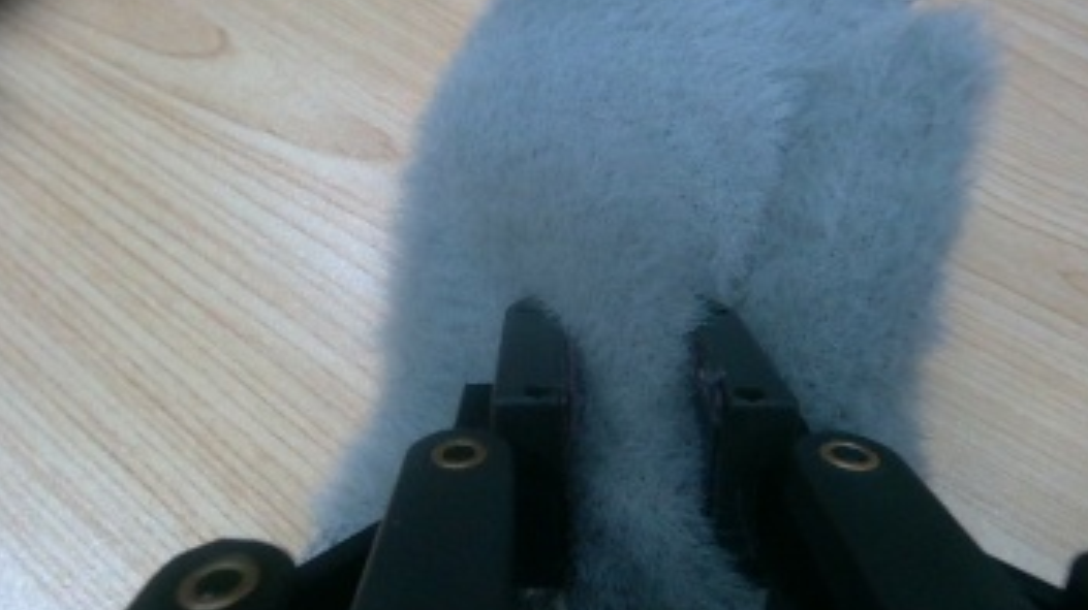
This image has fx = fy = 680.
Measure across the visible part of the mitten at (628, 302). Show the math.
True span: about 9.0 cm
Edges: (395, 241), (914, 377)
Span in pixels = sqrt((914 - 395)^2 + (377 - 241)^2) = 537 px
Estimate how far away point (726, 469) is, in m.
0.080
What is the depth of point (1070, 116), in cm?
15.7
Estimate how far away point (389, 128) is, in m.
0.143
